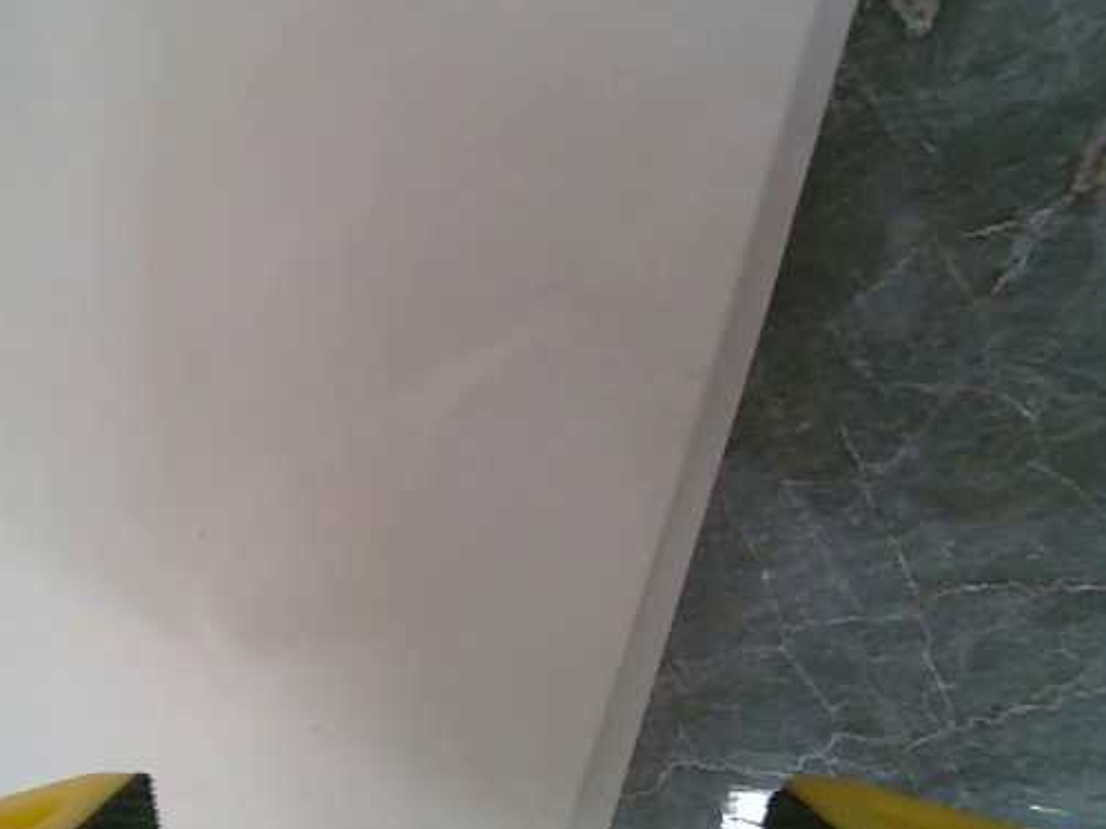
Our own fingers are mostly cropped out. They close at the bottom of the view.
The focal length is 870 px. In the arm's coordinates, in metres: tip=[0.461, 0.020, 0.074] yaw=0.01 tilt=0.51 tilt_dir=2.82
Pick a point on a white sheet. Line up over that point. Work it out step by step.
White sheet: at (253, 335)
Going straight down, the gripper lands at: (628, 608)
Gap right in the image ≈ -0.067 m
Gap up in the image ≈ 0.044 m
Image right, in the arm's axes = (cos(yaw), sin(yaw)) = (cos(0.01), sin(0.01)) = (1.000, 0.010)
Image up, in the arm's axes = (-sin(yaw), cos(yaw)) = (-0.010, 1.000)
Move = gap right × image right + gap up × image up = -0.067 × (1.000, 0.010) + 0.044 × (-0.010, 1.000) = (-0.067, 0.043) m
New position = tip + move = (0.461, 0.020) + (-0.067, 0.043) = (0.394, 0.063) m
Distance to move = √((-0.067)² + 0.043²) = 0.080 m
Lined up before the move (within 0.02 m)? 0.080 ≥ 0.02, so no
